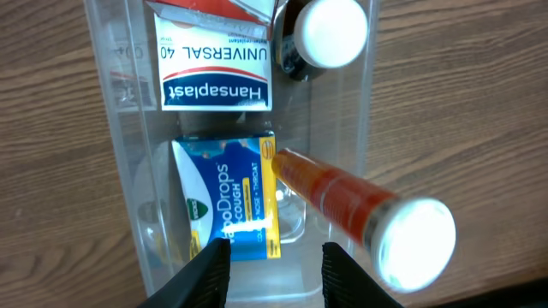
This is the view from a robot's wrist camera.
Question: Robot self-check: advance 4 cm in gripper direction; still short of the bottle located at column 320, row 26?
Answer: yes

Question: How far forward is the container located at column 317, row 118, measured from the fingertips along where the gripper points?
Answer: In the pointing direction, the distance still to close between the jaws and the container located at column 317, row 118 is 16.8 cm.

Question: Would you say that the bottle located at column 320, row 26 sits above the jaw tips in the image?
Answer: Yes.

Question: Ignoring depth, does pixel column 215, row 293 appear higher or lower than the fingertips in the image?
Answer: In the image, pixel column 215, row 293 appears lower than the fingertips.

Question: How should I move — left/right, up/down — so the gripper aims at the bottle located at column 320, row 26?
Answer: Before approaching the bottle located at column 320, row 26, the arm must first move 2.0 cm right and 7.0 cm up.

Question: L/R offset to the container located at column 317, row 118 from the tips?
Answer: Taken left-right from the claw, the container located at column 317, row 118 is located 3.8 cm right.

